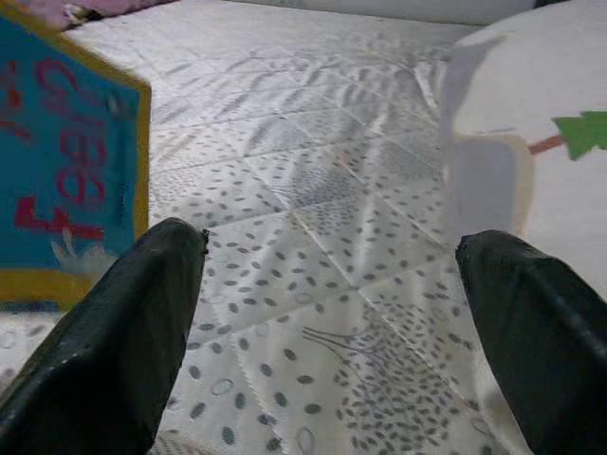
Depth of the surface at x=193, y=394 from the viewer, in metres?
0.203 meters
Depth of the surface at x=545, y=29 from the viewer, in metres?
0.321 meters
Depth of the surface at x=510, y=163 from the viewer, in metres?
0.230 meters
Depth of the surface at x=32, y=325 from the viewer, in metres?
0.227 meters
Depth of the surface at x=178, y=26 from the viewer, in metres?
0.959 meters
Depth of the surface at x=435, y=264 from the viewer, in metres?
0.302 meters
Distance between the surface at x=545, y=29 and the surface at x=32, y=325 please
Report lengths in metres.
0.433 meters
